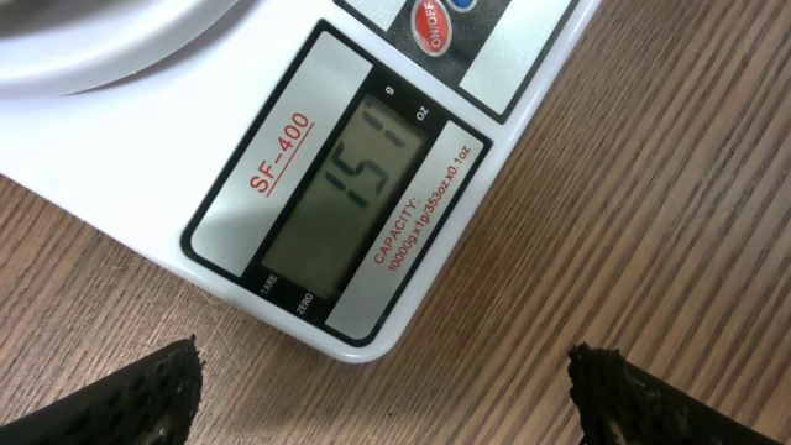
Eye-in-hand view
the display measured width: 2.0cm
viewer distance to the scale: 10.1cm
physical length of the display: 5.1cm
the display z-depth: 10.4cm
